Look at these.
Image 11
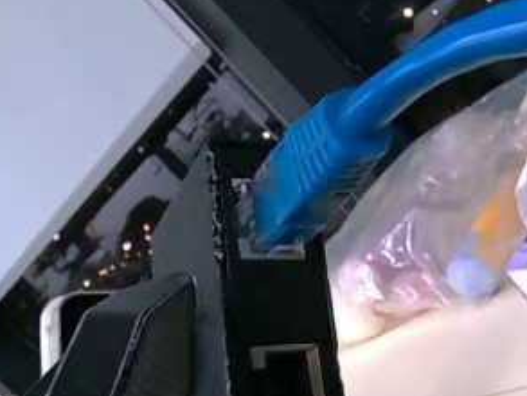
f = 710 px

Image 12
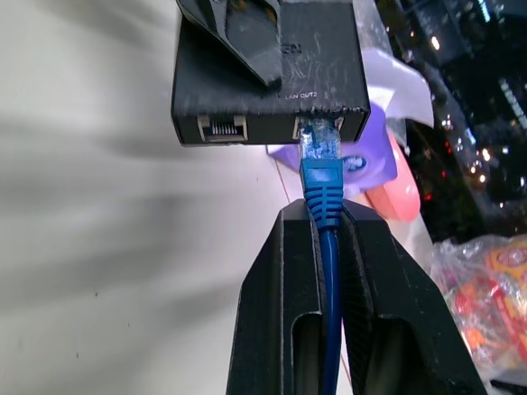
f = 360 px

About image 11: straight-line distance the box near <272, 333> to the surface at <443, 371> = 38.0 cm
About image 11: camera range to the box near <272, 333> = 10.5 cm
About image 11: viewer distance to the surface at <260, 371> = 10.3 cm
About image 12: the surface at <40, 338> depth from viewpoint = 12.7 cm
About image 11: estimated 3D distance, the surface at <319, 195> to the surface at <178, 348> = 3.0 cm
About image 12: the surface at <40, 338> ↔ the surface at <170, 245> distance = 7.5 cm
